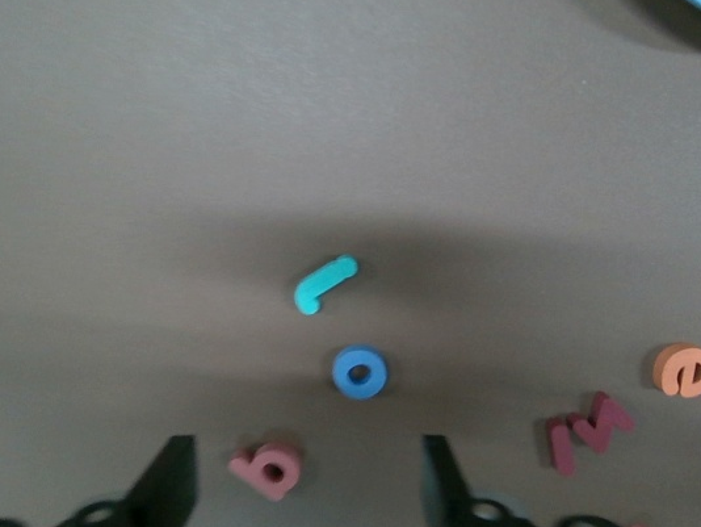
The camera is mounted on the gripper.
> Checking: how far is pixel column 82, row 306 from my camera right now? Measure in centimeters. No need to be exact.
24cm.
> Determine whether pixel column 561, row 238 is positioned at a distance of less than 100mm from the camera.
No.
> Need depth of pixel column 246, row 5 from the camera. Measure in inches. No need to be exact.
8in.
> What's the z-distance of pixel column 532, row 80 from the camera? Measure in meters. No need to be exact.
0.22m.
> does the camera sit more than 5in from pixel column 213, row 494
Yes.
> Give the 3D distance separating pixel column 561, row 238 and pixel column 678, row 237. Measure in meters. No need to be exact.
0.05m.
